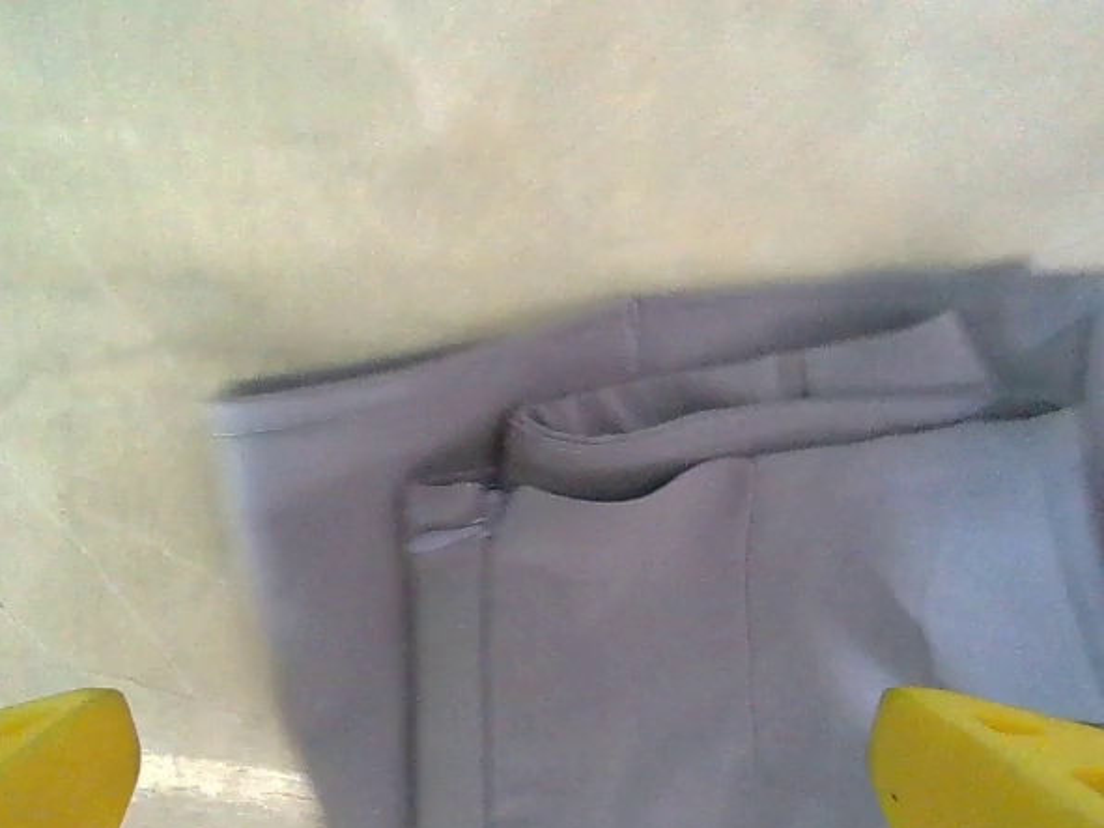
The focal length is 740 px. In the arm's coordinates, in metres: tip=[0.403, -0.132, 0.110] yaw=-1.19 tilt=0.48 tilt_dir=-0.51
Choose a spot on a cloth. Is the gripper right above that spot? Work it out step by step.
Cloth: pixel (600, 574)
Spot straight below the gripper: (356, 545)
Gap right in the picture ≈ 0.063 m
Gap up in the picture ≈ -0.013 m
Picture right, in the arm's axes = (cos(yaw), sin(yaw)) = (cos(-1.19), sin(-1.19)) = (0.372, -0.928)
Picture up, in the arm's axes = (-sin(yaw), cos(yaw)) = (0.928, 0.372)
Move = gap right × picture right + gap up × picture up = 0.063 × (0.372, -0.928) + (-0.013) × (0.928, 0.372) = (0.011, -0.063) m
New position = tip + move = (0.403, -0.132) + (0.011, -0.063) = (0.414, -0.195) m
Length of the move = √(0.011² + (-0.063)²) = 0.064 m
Lined up (within 0.02 m)? 0.064 ≥ 0.02, so no
